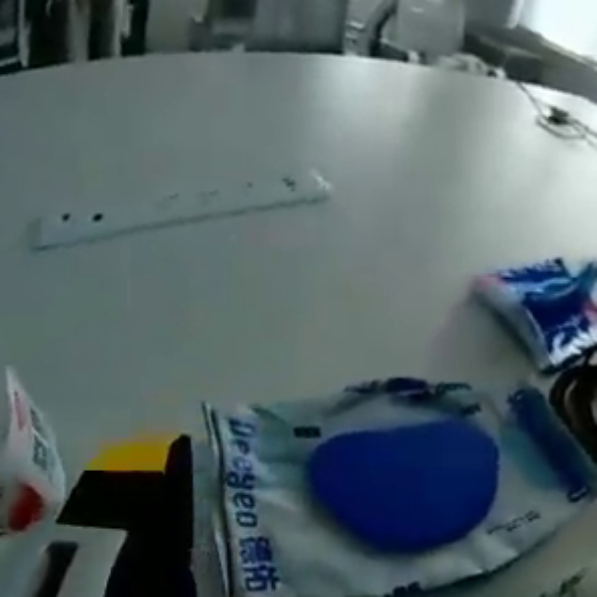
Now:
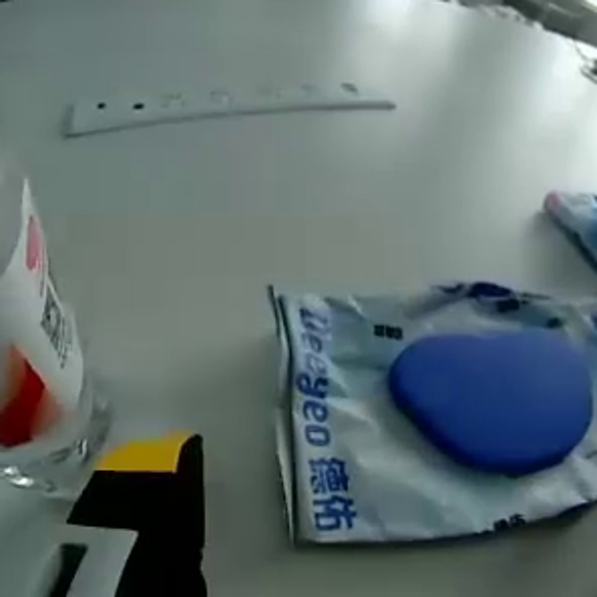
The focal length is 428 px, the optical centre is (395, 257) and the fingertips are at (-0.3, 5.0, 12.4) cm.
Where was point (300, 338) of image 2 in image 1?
[229, 444]
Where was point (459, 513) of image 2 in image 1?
[364, 581]
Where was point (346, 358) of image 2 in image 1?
[270, 456]
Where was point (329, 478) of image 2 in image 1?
[257, 552]
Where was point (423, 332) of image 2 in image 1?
[338, 429]
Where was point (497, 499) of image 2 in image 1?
[398, 570]
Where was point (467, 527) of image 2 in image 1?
[370, 593]
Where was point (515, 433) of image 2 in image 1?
[419, 513]
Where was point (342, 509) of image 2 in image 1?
[267, 575]
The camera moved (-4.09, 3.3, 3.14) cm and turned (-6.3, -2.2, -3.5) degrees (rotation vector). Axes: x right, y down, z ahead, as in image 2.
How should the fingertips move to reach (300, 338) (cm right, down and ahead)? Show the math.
In image 1: (229, 444)
Lens distortion: too large to triangulate
Estimated depth: about 16.2 cm
Right of the camera: about -3.7 cm
Down from the camera: about 3.2 cm
Offset = (right, down, depth) - fingertips = (-3.7, 3.2, 16.2) - (-0.3, 5.0, 12.4) = (-3.4, -1.8, 3.8) cm
Between the fingers? no
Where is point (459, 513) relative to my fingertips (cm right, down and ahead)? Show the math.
In image 1: (364, 581)
Lens distortion: too large to triangulate
Estimated depth: about 14.1 cm
Right of the camera: about 2.4 cm
Down from the camera: about 9.8 cm
Offset = (right, down, depth) - fingertips = (2.4, 9.8, 14.1) - (-0.3, 5.0, 12.4) = (2.7, 4.8, 1.7) cm
Between the fingers? no
